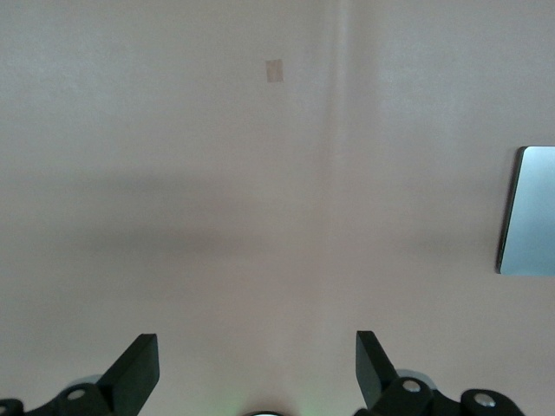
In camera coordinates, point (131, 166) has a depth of 51.6 centimeters.
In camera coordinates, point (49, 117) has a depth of 49.8 centimeters.
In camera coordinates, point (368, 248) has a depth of 54.8 centimeters.
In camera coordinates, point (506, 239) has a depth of 53.9 centimeters.
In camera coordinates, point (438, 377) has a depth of 61.3 centimeters.
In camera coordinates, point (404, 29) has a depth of 46.2 centimeters.
